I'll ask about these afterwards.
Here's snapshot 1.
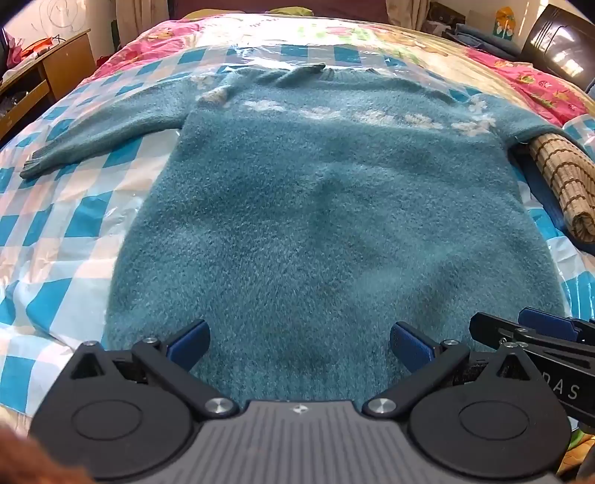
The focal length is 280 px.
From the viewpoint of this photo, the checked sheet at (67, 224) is 9.3 in away.
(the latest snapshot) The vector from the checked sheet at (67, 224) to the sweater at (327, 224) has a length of 11.4 in.
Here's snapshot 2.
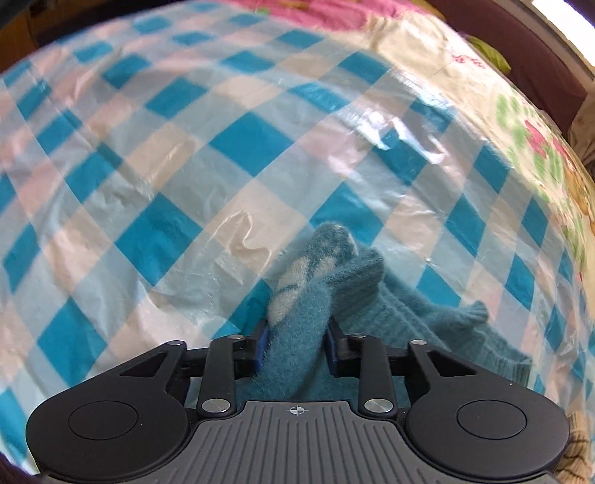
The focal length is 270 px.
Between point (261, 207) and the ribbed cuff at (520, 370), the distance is 10.6 in.
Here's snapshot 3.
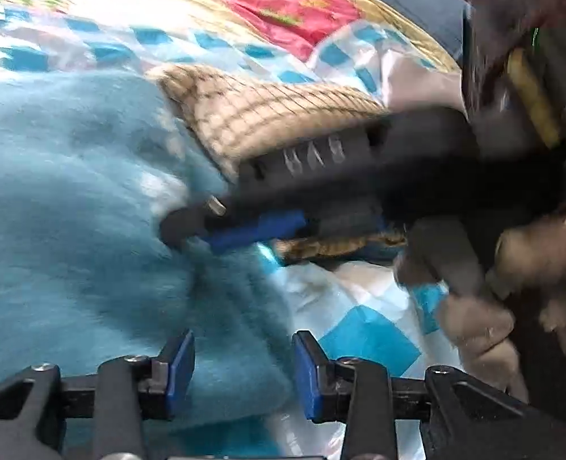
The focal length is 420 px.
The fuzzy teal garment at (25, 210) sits 7.0 in from the camera.
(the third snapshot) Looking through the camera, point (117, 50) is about 17.7 in away.
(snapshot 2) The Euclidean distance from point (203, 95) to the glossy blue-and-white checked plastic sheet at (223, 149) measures 3.2 in.
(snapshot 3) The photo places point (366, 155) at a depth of 5.0 in.
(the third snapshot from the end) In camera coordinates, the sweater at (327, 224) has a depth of 8.7 in.
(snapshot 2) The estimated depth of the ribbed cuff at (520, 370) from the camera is 6.9 in.
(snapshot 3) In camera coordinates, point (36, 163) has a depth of 7.7 in.
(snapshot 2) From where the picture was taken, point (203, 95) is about 9.1 in away.
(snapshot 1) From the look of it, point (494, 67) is 26.9 in from the camera.
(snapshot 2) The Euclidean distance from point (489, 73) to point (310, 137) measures 29.0 in.
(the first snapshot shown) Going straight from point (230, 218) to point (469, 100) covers 17.6 in.
